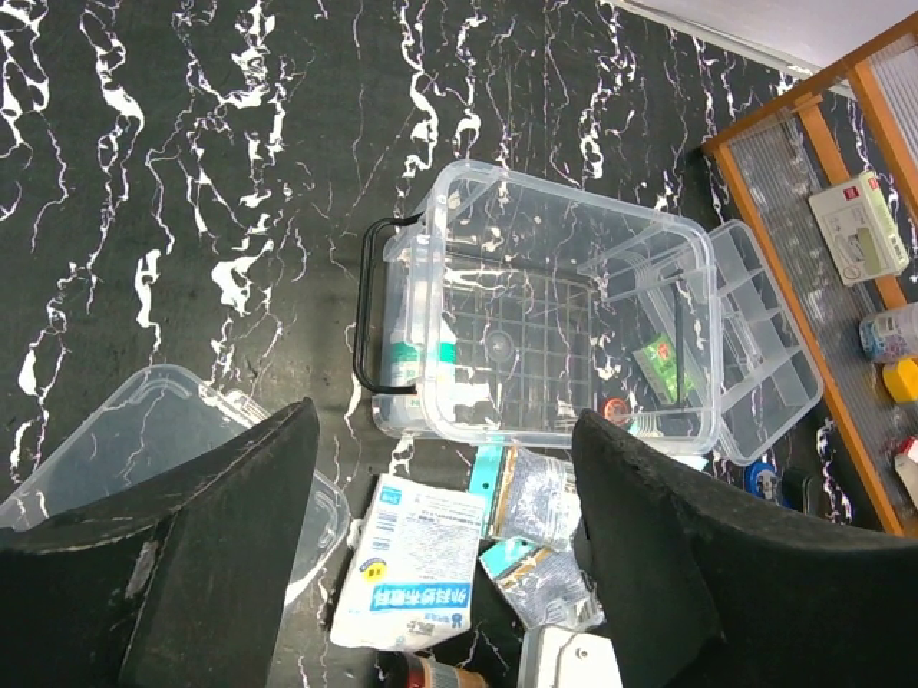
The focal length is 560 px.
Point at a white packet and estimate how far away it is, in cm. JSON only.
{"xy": [406, 595], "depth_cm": 38.1}
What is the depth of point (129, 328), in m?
0.35
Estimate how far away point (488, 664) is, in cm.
41.2
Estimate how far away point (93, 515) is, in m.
0.08
